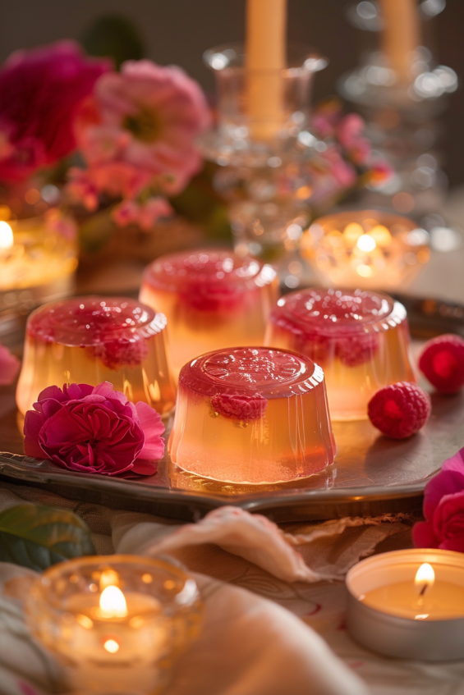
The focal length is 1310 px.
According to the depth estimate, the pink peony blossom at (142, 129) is sixty-seven centimetres from the camera.
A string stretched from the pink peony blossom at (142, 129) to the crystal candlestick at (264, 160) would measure seven centimetres.
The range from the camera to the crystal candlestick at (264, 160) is sixty-four centimetres.
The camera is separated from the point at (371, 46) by eighty-nine centimetres.
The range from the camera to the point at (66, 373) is fifty-two centimetres.
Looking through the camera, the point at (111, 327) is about fifty-two centimetres away.
